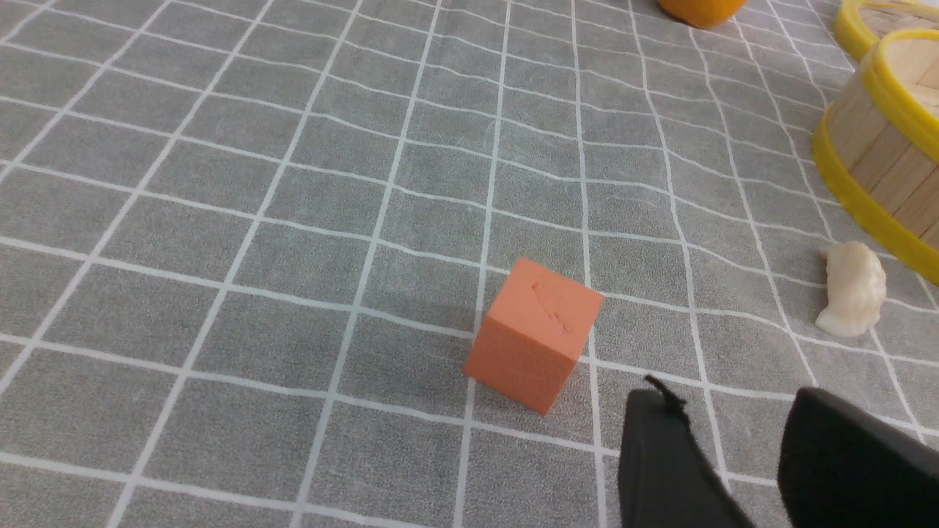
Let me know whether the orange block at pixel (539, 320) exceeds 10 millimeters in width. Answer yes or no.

Yes

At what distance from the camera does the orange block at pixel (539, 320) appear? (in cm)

22.0 centimeters

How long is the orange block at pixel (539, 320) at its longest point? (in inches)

1.8 inches

